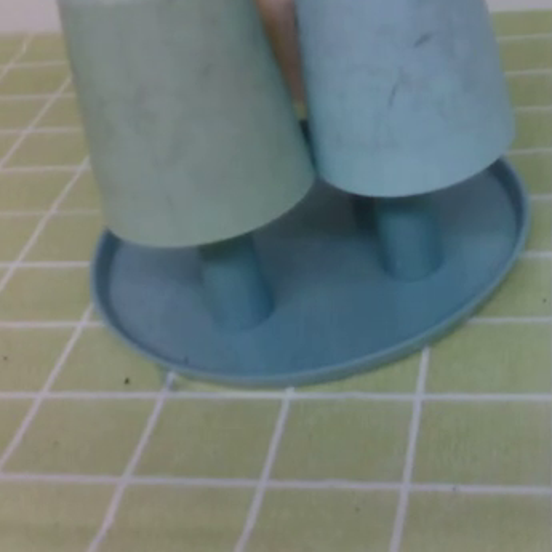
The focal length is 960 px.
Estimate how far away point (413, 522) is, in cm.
32.1
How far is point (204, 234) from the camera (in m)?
0.332
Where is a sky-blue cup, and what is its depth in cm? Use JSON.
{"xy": [394, 45], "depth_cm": 30.8}
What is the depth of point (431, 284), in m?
0.395
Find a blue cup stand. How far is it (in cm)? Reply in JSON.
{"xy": [335, 333], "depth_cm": 38.5}
